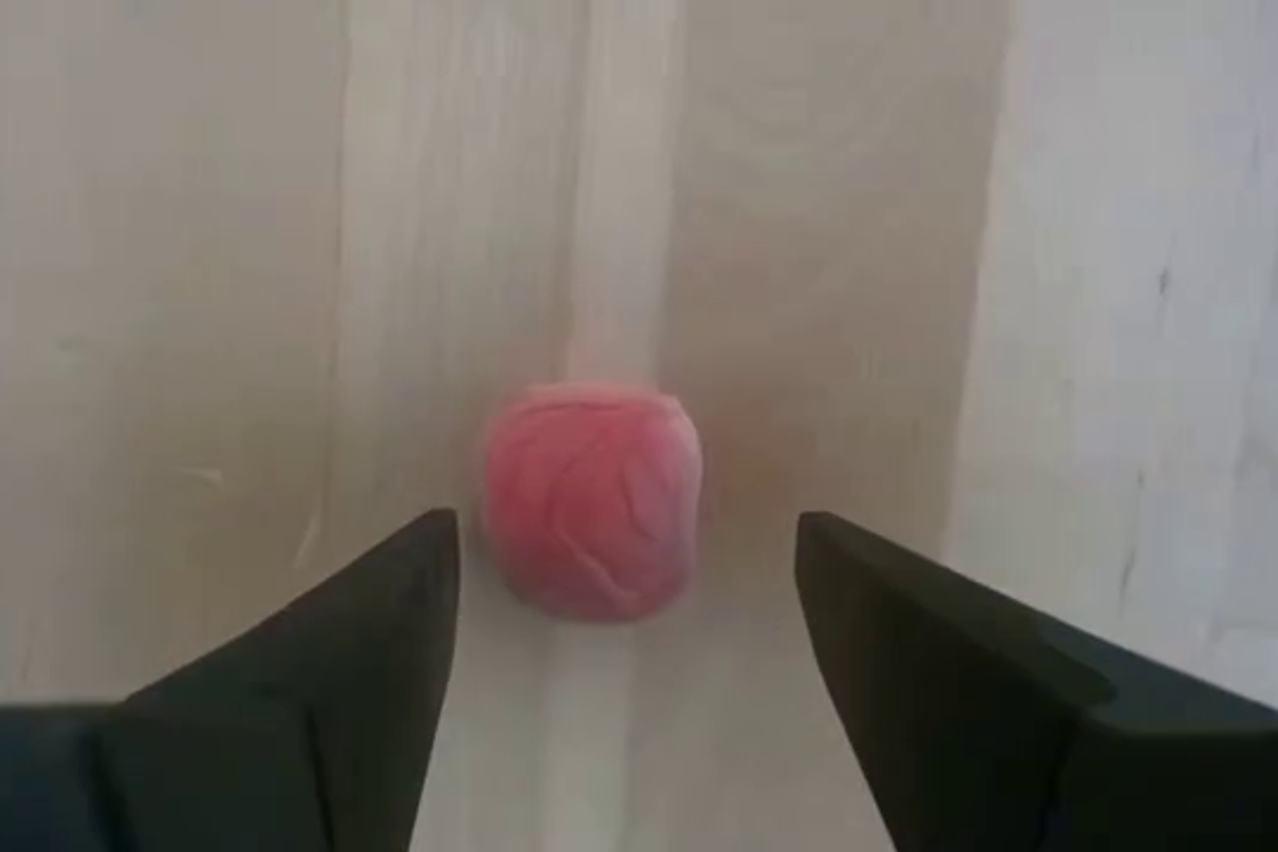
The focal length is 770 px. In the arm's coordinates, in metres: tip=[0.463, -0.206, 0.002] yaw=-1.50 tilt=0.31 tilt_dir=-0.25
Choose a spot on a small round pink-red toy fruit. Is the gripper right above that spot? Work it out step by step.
Small round pink-red toy fruit: at (592, 500)
Going straight down, the gripper lands at: (614, 552)
Gap right in the image: about -0.003 m
Gap up in the image: about 0.008 m
Image right, in the arm's axes = (cos(yaw), sin(yaw)) = (cos(-1.50), sin(-1.50)) = (0.071, -0.997)
Image up, in the arm's axes = (-sin(yaw), cos(yaw)) = (0.997, 0.071)
Move = gap right * image right + gap up * image up = -0.003 * (0.071, -0.997) + 0.008 * (0.997, 0.071) = (0.008, 0.004) m
Target = tip + move = (0.463, -0.206) + (0.008, 0.004) = (0.471, -0.202) m
Distance to move = sqrt(0.008^2 + 0.004^2) = 0.009 m
Lined up (within 0.02 m)? 0.009 < 0.02, so yes
